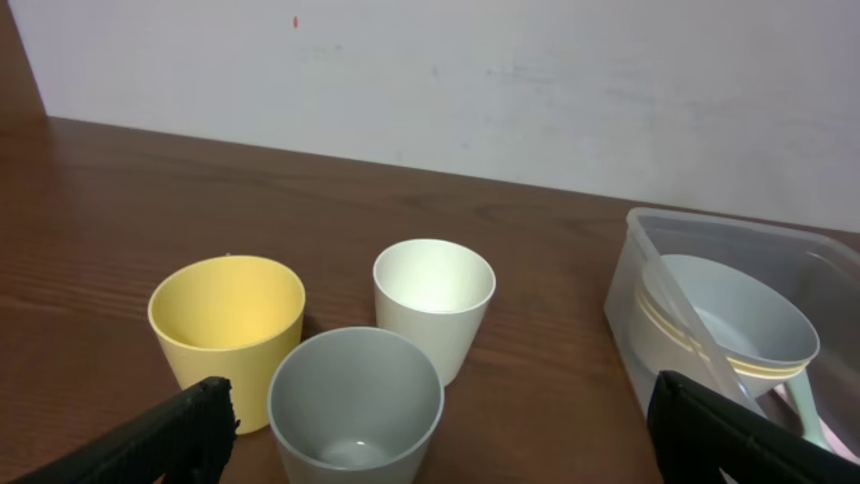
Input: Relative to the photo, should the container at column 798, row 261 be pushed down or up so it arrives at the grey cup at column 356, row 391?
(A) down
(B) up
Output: (A)
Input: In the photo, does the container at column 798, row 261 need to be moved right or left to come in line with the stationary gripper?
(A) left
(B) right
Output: (A)
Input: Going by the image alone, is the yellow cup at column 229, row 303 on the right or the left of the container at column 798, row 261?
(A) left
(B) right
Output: (A)
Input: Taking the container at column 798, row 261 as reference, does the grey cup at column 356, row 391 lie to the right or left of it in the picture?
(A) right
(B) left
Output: (B)
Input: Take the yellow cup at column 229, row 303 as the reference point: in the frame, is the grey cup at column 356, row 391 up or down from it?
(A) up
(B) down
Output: (B)
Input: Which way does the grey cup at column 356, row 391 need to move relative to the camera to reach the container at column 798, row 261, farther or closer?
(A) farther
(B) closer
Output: (A)
